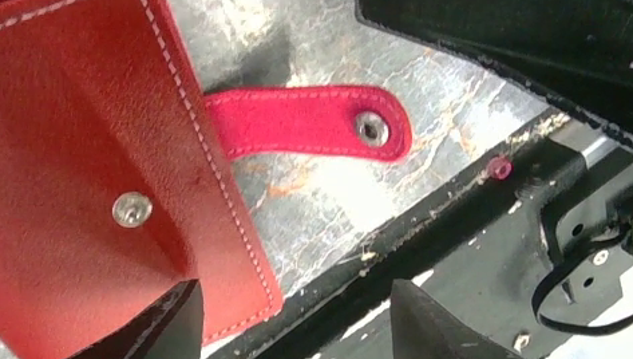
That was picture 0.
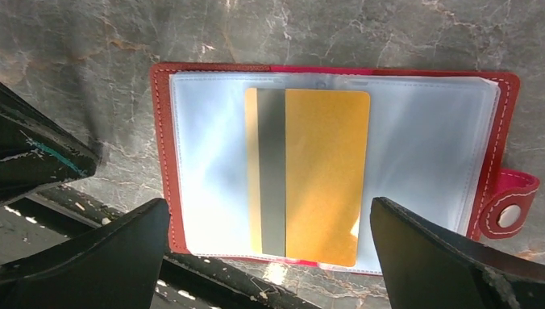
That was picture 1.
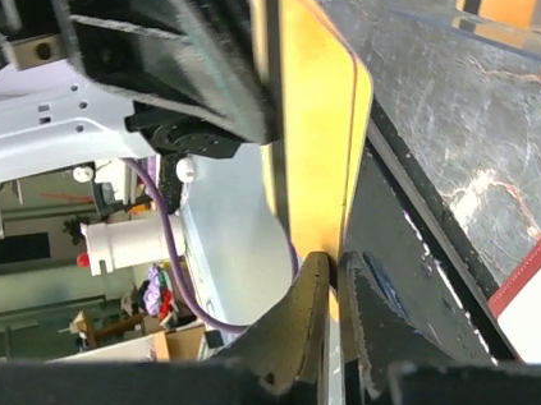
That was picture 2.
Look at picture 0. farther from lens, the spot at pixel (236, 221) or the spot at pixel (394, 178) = spot at pixel (394, 178)
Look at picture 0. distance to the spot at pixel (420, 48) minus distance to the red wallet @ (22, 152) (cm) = 5.6
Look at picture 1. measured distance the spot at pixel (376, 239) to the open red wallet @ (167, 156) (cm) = 10.9
